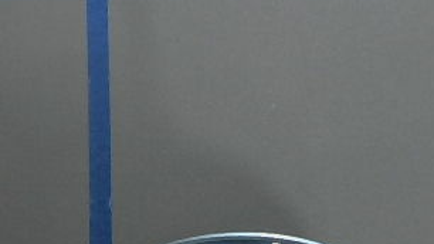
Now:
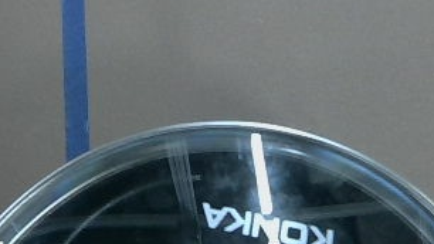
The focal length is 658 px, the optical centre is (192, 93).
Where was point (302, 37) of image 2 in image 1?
[313, 122]
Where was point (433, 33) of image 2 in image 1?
out of view
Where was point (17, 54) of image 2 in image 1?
[45, 132]
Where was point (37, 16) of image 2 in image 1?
[65, 96]
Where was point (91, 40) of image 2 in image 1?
[115, 120]
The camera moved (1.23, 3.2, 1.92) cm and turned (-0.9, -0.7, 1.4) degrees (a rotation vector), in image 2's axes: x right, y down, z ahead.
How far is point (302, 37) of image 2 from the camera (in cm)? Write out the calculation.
Match in image 1: (313, 122)
Lens distortion: small
Corrected for the turn = (313, 122) rotated by (0.9, 0.7, -1.4) degrees = (322, 109)
Disparity in y = 109 - 37 = 72 px
Pixels from centre = 109 - 93 = 16 px
Depth = (focal length * move down - pixels from centre * move ahead) / disparity = (658 * 3.2 - 16 * 1.92) / 72 = (2105.6 - 30.72) / 72 = 2074.88 / 72 = 28.8 cm
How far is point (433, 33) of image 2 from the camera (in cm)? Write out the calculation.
Match in image 1: out of view, so can't triangulate
Depth by eye ~ 29.2 cm
